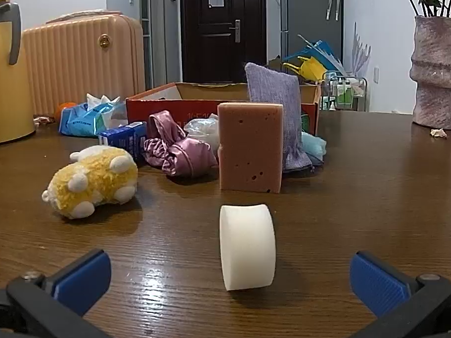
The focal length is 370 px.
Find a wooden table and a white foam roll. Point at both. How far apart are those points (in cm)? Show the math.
Wooden table: at (405, 205), depth ≈ 37.7 cm
White foam roll: at (248, 246), depth ≈ 23.0 cm
Difference across the image ≈ 18.2 cm
Depth difference = 37.7 − 23.0 = 14.7 cm
Straight-line distance = √(difference across the image² + depth difference²) = √(18.2² + 14.7²) = 23.4 cm
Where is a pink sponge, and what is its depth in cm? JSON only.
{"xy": [250, 146], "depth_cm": 40.2}
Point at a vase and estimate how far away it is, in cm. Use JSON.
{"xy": [437, 72], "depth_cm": 65.4}
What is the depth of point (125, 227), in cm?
34.6
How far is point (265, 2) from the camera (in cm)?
456.6
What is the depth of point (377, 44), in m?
1.931
